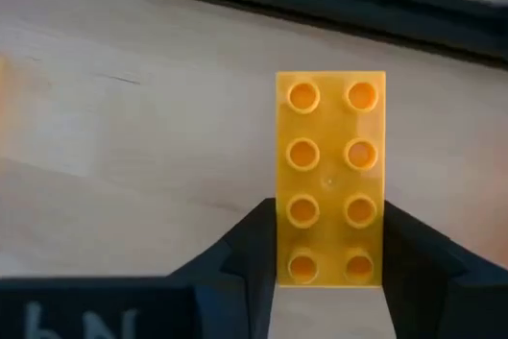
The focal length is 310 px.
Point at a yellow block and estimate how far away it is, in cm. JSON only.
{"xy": [330, 102], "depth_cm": 9.0}
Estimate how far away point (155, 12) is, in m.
0.159
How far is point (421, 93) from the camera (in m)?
0.160
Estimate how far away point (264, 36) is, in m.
0.159
